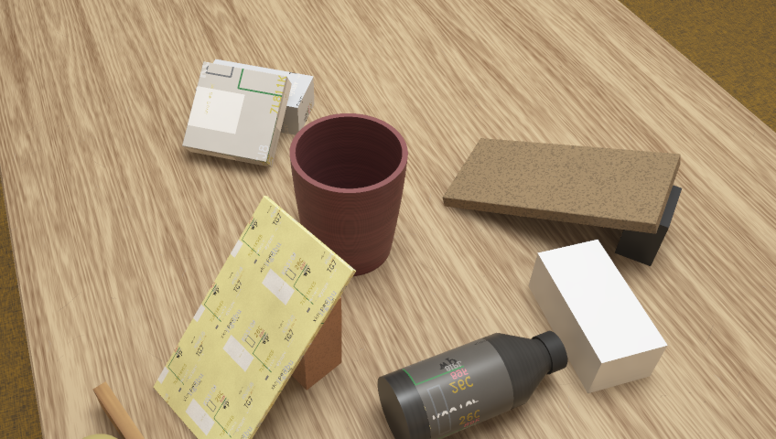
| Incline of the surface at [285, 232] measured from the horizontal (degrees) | 47 |
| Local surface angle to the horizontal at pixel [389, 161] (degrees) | 87 |
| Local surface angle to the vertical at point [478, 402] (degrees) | 35 |
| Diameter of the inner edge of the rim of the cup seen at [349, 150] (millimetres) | 84 |
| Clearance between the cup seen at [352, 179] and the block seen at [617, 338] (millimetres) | 118 |
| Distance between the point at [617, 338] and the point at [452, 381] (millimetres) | 135 |
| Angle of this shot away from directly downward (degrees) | 43 |
